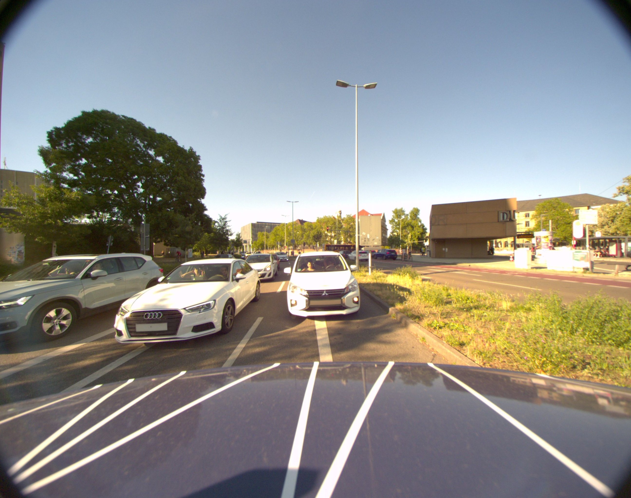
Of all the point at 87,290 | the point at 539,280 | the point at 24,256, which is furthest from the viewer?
the point at 24,256

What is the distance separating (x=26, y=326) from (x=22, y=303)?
42 centimetres

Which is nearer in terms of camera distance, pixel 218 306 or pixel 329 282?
pixel 218 306

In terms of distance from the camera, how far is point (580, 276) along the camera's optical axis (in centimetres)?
1126

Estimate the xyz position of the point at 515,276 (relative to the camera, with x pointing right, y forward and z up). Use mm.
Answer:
(10936, 12158, -1383)

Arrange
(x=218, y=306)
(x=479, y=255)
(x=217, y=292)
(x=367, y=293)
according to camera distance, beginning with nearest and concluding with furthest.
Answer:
(x=218, y=306), (x=217, y=292), (x=367, y=293), (x=479, y=255)

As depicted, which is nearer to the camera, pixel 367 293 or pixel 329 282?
pixel 329 282

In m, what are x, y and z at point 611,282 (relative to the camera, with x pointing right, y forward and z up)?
(13.10, 9.84, -1.37)

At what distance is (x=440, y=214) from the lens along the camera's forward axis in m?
30.2

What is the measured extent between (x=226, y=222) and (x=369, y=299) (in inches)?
1188

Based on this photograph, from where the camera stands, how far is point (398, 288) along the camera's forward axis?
8474mm

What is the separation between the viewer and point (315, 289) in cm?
475

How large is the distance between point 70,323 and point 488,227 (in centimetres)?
3583

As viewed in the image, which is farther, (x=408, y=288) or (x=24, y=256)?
(x=24, y=256)

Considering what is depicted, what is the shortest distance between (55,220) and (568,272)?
26.6 metres

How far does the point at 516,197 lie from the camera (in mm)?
26648

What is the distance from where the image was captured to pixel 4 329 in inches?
141

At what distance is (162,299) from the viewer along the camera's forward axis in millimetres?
3999

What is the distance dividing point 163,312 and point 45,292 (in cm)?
288

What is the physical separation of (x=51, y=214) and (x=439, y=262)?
100 feet

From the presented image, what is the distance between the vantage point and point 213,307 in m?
3.91

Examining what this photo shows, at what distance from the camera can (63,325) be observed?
14.3 ft

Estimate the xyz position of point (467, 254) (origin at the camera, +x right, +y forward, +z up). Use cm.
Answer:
(2170, 3193, -42)
